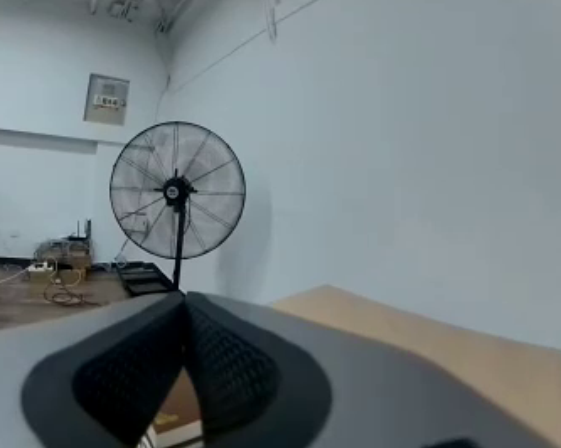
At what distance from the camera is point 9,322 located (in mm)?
1055

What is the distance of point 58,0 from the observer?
1.295 meters

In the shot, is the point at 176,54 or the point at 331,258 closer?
the point at 331,258

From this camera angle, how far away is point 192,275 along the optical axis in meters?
2.051

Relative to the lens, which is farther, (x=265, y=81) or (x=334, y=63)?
(x=265, y=81)

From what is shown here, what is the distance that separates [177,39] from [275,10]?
1657mm

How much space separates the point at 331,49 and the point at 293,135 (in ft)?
1.518

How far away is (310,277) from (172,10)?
9.638ft

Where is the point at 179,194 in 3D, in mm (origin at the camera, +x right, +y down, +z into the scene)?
(-534, -149, 1293)

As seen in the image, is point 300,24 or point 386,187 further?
point 300,24

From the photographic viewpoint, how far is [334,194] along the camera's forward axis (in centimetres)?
117.5

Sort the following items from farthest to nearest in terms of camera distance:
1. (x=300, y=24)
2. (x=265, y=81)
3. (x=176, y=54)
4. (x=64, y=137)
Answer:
(x=176, y=54) > (x=64, y=137) > (x=265, y=81) > (x=300, y=24)

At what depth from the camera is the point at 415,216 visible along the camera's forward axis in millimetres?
951

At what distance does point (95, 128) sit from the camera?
6.558 ft

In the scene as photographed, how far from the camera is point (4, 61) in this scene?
1.119 meters

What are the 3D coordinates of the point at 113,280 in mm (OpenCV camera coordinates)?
(-1582, 640, 2176)

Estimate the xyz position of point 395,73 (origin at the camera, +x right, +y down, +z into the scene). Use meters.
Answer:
(0.490, -0.553, 0.928)

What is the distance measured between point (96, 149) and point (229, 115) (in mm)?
1635

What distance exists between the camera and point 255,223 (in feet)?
5.007

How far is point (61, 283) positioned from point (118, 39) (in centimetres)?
271.9

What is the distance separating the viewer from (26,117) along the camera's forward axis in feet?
4.769

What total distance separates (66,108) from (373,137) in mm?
2674

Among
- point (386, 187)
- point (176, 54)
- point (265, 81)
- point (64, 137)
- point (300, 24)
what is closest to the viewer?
point (386, 187)
